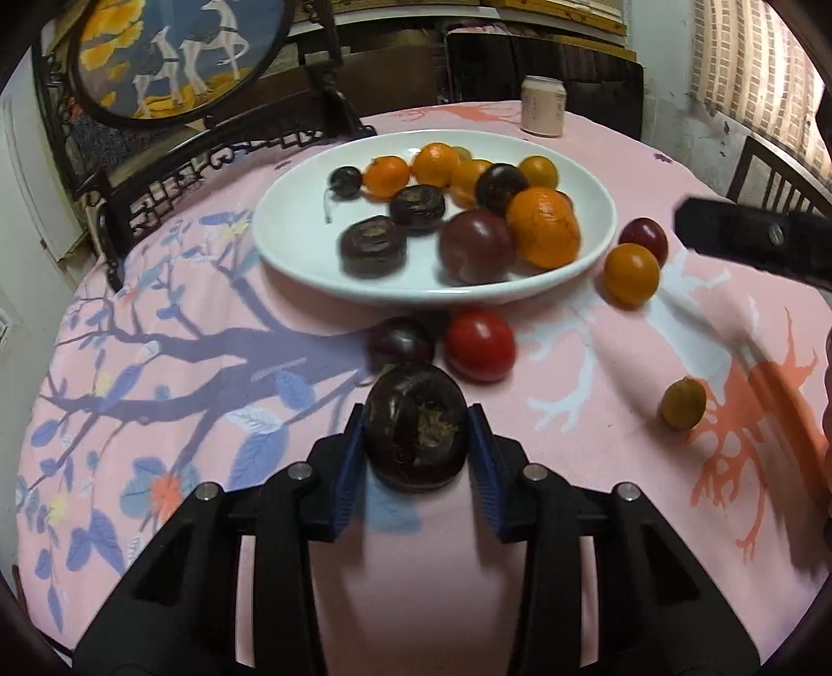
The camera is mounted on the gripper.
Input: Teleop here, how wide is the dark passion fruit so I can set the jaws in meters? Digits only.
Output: 0.035
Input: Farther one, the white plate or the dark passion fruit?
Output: white plate
